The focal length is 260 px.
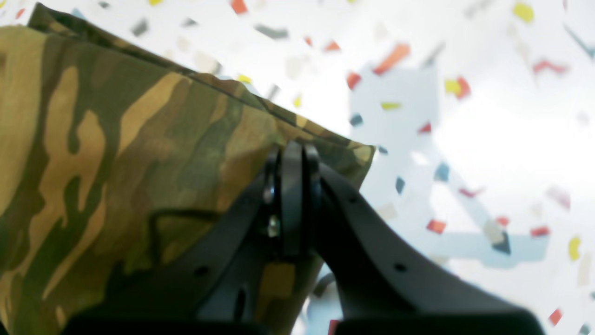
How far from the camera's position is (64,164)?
0.12 metres

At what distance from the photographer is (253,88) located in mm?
133

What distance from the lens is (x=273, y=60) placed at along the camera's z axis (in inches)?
5.21

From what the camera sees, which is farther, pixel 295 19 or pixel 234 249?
pixel 295 19

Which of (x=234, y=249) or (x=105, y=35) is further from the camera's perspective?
(x=105, y=35)

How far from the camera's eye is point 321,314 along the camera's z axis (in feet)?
0.41

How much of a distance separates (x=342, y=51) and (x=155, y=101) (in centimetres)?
9.4

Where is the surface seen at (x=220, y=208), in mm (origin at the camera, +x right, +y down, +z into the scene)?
(-36, 19, 118)

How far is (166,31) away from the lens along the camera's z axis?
0.449 ft

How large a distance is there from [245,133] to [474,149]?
0.11 m

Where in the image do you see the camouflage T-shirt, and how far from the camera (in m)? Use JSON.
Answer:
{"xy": [116, 153], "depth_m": 0.119}

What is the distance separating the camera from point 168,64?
0.427 ft

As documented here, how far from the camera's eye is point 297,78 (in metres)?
0.13

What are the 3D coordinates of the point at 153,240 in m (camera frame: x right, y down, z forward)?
(-0.068, 0.034, 0.120)

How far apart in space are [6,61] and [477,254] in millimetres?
247

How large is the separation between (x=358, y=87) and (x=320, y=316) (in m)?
0.12

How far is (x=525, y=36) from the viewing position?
120 millimetres
